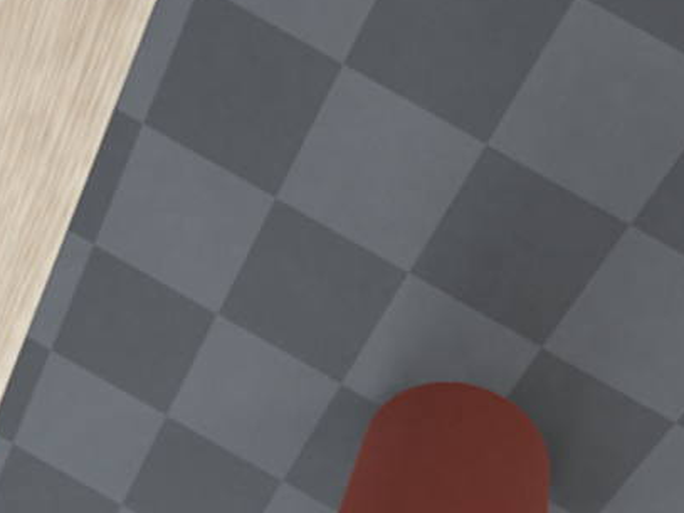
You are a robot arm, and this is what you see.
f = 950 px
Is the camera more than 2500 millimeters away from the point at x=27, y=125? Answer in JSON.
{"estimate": false}
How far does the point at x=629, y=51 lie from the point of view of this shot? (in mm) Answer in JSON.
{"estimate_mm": 311}
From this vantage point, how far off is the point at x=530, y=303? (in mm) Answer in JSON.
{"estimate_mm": 351}
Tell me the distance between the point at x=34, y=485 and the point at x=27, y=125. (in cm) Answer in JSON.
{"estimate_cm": 96.1}
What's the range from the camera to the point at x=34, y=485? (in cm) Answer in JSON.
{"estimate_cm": 43.8}
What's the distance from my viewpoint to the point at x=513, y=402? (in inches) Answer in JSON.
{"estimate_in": 14.5}
